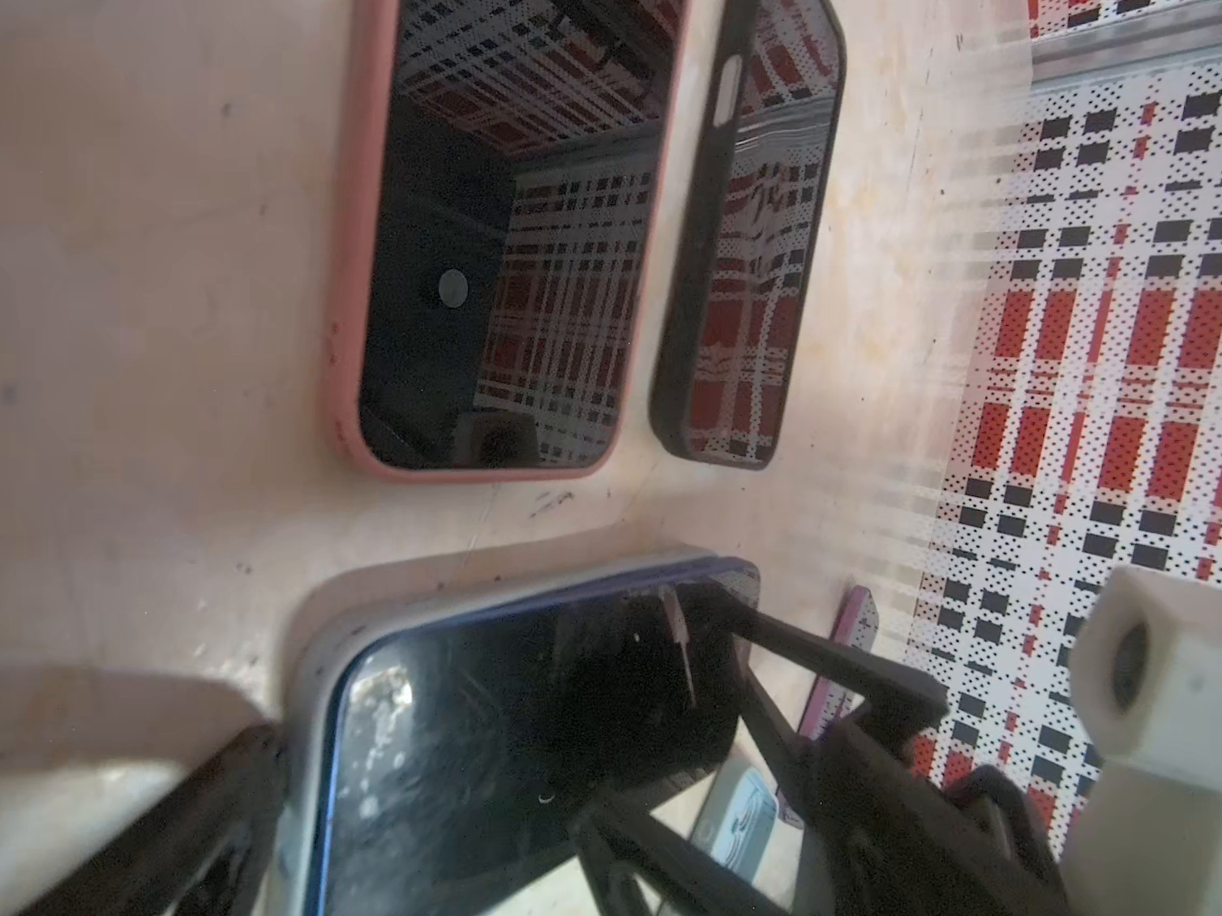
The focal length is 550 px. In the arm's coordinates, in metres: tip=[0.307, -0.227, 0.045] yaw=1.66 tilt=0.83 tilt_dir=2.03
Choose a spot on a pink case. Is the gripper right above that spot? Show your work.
Pink case: pixel (375, 19)
Going straight down, the gripper lands at: (454, 698)
Gap right in the picture ~ -0.011 m
Gap up in the picture ~ 0.109 m
Picture right, in the arm's axes = (cos(yaw), sin(yaw)) = (cos(1.66), sin(1.66)) = (-0.089, 0.996)
Picture up, in the arm's axes = (-sin(yaw), cos(yaw)) = (-0.996, -0.089)
Move = gap right * picture right + gap up * picture up = -0.011 * (-0.089, 0.996) + 0.109 * (-0.996, -0.089) = (-0.108, -0.021) m
Target = tip + move = (0.307, -0.227) + (-0.108, -0.021) = (0.199, -0.248) m
Length of the move = sqrt((-0.108)**2 + (-0.021)**2) = 0.110 m
Lined up (within 0.02 m)? 0.110 >= 0.02, so no
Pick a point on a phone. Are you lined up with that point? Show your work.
Phone: pixel (511, 83)
Going straight down, the gripper lands at: (454, 698)
Gap right in the picture ~ 0.014 m
Gap up in the picture ~ 0.108 m
Picture right, in the arm's axes = (cos(yaw), sin(yaw)) = (cos(1.66), sin(1.66)) = (-0.089, 0.996)
Picture up, in the arm's axes = (-sin(yaw), cos(yaw)) = (-0.996, -0.089)
Move = gap right * picture right + gap up * picture up = 0.014 * (-0.089, 0.996) + 0.108 * (-0.996, -0.089) = (-0.109, 0.004) m
Target = tip + move = (0.307, -0.227) + (-0.109, 0.004) = (0.198, -0.223) m
Length of the move = sqrt((-0.109)**2 + 0.004**2) = 0.109 m
Lined up (within 0.02 m)? 0.109 >= 0.02, so no
